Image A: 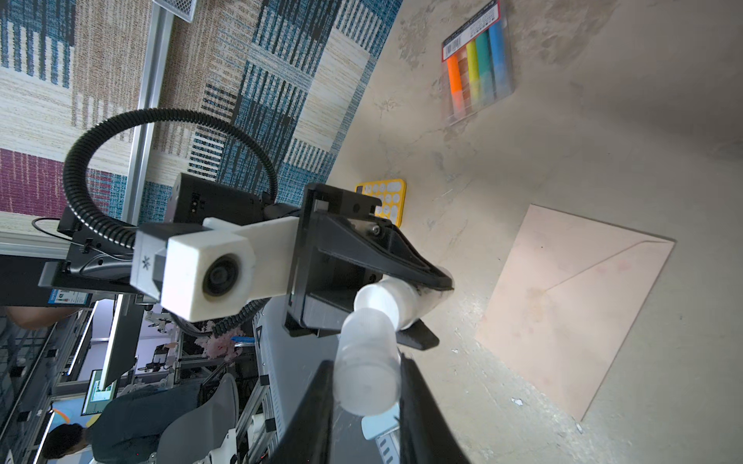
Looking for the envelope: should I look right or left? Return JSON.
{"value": "right"}
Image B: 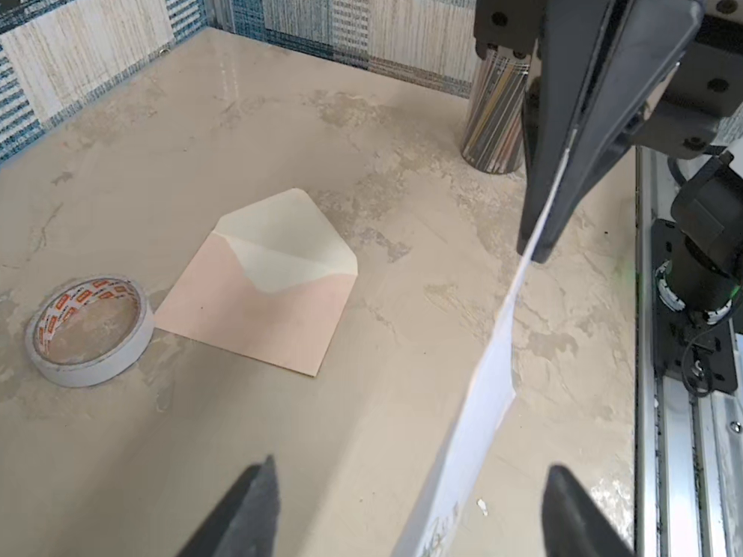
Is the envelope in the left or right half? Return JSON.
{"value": "left"}
